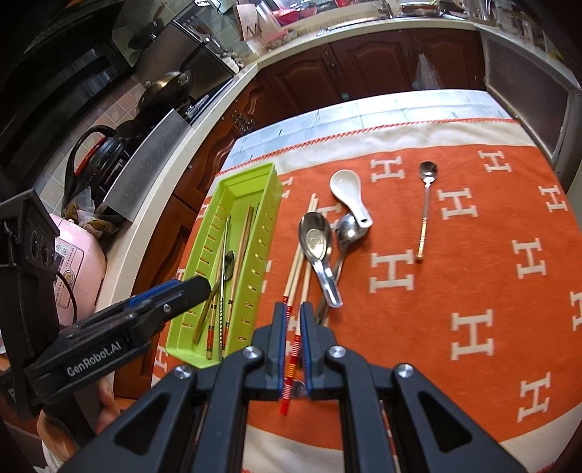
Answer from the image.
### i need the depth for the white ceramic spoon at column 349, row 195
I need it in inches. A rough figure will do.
11 inches

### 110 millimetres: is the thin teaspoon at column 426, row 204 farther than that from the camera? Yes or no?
Yes

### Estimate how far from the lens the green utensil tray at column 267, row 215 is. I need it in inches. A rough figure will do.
12 inches

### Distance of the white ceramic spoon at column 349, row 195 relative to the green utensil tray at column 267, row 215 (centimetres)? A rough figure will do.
11 centimetres

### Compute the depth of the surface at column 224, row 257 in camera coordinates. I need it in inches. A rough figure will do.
13 inches

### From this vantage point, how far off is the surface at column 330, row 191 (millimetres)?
303 millimetres

